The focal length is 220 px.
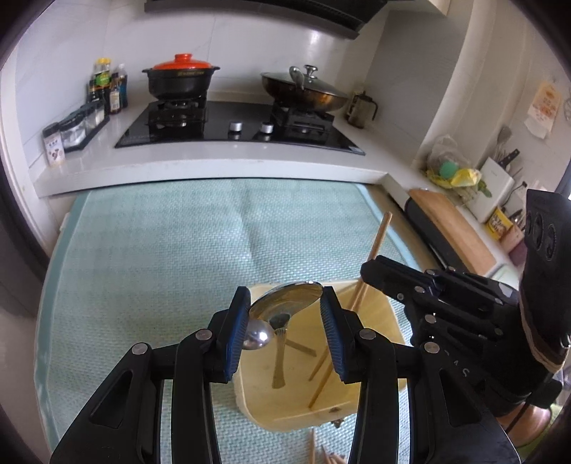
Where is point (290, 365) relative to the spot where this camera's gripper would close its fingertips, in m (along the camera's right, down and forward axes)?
(0.009, 0.133, 0.122)

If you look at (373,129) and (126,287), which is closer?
(126,287)

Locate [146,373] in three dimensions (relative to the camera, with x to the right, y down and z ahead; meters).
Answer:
(-0.046, 0.046, 0.052)

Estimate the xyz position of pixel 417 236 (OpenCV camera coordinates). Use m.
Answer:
(0.372, 0.001, 0.533)

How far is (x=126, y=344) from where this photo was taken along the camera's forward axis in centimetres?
21.3

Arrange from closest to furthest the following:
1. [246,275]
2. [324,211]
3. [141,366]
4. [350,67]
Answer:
[141,366]
[246,275]
[324,211]
[350,67]

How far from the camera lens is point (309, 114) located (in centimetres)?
66.8

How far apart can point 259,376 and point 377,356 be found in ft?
0.75

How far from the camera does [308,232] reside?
43.8cm

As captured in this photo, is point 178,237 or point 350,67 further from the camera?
point 350,67

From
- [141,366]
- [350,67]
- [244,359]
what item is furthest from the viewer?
[350,67]

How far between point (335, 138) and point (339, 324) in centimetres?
74.2

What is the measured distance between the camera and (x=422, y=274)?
13.1 cm

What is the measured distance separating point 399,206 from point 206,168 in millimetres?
560

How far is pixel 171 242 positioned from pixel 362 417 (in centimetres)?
37.0

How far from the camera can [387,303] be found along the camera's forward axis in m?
0.21

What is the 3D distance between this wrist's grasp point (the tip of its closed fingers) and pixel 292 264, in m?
0.24

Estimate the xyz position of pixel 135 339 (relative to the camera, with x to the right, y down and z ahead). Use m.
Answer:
(-0.198, 0.138, 0.222)

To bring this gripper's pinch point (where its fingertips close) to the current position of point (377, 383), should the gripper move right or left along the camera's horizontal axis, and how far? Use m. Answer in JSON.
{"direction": "right", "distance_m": 0.028}

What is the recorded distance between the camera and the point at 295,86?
52.4cm

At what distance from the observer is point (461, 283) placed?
12.0cm

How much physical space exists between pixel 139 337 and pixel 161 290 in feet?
0.27

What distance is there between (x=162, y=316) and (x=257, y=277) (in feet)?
0.52

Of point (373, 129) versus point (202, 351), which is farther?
point (373, 129)

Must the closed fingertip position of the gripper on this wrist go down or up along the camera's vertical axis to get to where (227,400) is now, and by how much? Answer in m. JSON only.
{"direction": "down", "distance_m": 0.165}

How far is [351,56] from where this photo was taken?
77.3 cm

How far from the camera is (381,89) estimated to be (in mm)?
806
